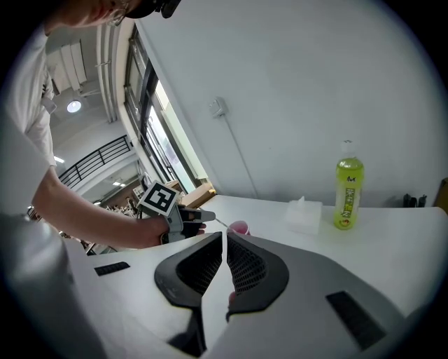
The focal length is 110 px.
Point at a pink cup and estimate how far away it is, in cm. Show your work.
Location: (240, 226)
Opposite edges: (230, 224), (248, 228)
Size in the image = √((248 - 230)² + (228 - 224)²) = 18 px
True size ≈ 5.6 cm
Distance from the camera = focal length · true size / size in the image = 110 · 5.6 / 18 = 34.2 cm
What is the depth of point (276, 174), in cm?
47.7
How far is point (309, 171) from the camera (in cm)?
36.8
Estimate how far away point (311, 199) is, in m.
0.41
